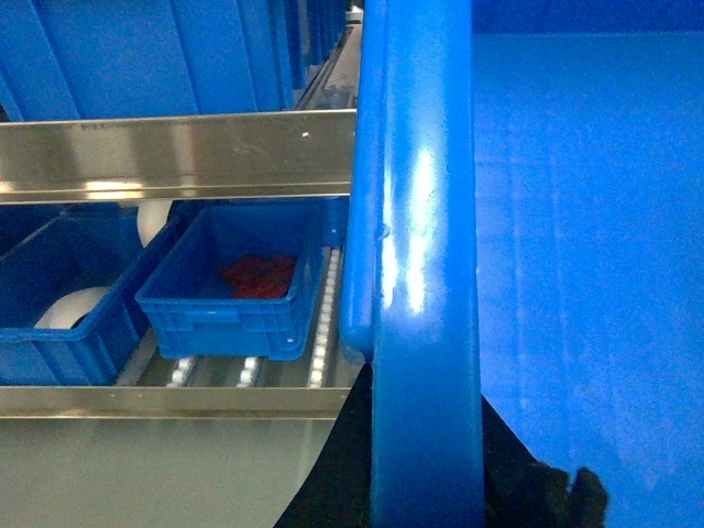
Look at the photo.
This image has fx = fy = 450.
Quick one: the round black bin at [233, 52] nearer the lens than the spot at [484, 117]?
I don't see any round black bin in this image.

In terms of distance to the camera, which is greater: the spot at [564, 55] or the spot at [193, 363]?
The spot at [193, 363], I'd say.

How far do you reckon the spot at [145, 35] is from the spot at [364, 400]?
It's about 20.9 inches.

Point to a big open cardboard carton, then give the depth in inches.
I can't find the big open cardboard carton in this picture.

